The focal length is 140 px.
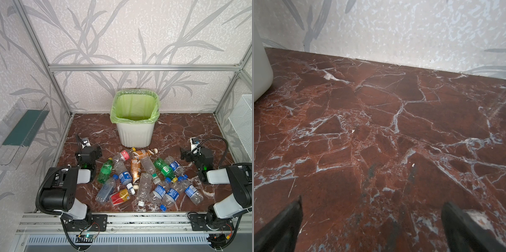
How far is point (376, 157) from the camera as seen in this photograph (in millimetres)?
200

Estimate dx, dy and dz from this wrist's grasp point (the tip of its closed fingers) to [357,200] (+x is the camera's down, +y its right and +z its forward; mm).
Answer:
(30, -19, 68)

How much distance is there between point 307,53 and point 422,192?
418 millimetres

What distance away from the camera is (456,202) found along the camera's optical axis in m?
0.174

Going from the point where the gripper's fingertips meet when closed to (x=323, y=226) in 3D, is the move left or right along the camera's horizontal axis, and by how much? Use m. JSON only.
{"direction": "left", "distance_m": 0.051}

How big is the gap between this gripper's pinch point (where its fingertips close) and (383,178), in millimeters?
89

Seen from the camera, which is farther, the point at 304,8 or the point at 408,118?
the point at 304,8

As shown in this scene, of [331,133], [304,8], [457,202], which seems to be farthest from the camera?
[304,8]

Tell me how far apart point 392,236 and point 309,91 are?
0.872 ft

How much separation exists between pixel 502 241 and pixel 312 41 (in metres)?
0.541

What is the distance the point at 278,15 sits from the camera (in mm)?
375

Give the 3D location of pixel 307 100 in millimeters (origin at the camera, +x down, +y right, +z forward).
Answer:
(-46, -138, 262)

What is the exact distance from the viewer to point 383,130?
23.4 cm

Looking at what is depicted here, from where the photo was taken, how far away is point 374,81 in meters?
0.324

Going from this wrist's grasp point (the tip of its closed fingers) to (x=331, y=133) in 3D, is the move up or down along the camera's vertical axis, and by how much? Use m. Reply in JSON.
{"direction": "up", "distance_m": 0.039}

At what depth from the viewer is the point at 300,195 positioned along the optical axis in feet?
0.514

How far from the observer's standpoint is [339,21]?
37.1 centimetres

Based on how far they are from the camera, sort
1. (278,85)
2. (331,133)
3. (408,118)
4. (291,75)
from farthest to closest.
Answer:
(291,75), (278,85), (408,118), (331,133)

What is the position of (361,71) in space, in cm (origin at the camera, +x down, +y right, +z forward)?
(-12.6, -4.7, 34.8)

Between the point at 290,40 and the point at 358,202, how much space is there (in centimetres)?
48.2

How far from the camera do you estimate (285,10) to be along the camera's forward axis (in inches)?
14.42

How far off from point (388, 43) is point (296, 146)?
1.121ft

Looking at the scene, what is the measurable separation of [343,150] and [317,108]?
0.101 meters

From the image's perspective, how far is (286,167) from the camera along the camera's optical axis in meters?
0.176

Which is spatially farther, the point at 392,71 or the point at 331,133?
the point at 392,71

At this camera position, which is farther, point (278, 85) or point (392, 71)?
point (392, 71)

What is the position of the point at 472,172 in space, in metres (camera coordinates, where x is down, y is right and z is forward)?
(0.060, 0.126, 0.203)
